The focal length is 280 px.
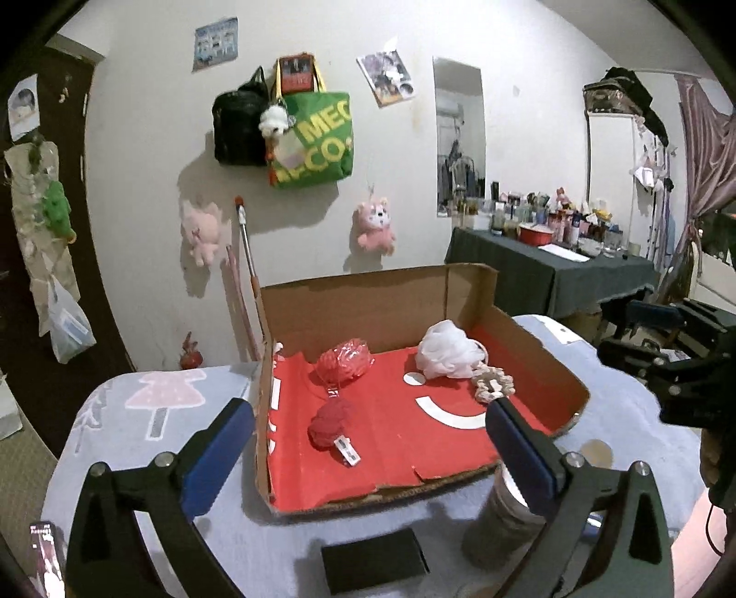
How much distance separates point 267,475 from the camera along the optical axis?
0.215m

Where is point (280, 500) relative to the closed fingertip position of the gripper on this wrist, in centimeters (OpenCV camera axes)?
(-7.9, 12.8, 7.6)

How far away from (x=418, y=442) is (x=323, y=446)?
4.25 inches

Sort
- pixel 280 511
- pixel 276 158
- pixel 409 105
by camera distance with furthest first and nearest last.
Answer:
pixel 409 105, pixel 276 158, pixel 280 511

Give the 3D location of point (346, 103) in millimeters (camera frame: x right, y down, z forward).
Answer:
(-82, -781, 805)

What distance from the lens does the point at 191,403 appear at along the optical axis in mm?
347

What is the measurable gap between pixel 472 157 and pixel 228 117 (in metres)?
1.108

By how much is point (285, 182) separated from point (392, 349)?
0.778m

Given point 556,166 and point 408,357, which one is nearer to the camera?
point 408,357

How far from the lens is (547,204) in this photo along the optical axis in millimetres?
1215

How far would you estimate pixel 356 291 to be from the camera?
16.03 inches

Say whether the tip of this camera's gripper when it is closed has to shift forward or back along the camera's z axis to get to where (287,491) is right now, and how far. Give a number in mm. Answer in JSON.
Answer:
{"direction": "forward", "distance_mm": 95}

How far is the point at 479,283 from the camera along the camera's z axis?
0.441m

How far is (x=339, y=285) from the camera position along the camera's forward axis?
1.303 ft

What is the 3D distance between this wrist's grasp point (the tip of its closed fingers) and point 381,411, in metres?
0.230

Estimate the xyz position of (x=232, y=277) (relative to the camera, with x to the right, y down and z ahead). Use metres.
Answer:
(-0.604, -0.186, 1.141)

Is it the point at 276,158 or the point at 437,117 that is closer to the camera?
the point at 276,158

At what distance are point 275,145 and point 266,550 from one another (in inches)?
41.33

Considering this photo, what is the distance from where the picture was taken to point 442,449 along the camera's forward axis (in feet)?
0.935

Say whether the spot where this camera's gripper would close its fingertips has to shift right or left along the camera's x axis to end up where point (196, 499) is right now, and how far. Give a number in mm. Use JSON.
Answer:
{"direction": "left", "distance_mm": 49}

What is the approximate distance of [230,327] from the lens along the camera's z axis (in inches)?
49.01

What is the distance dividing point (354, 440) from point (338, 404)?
0.047 metres

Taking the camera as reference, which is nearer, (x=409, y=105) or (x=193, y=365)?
(x=409, y=105)

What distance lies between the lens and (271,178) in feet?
2.895

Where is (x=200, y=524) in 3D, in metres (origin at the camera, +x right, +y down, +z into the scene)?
(-0.171, 0.210, 0.192)

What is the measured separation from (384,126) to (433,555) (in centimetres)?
132.9

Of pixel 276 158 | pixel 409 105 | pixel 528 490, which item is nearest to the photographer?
pixel 528 490
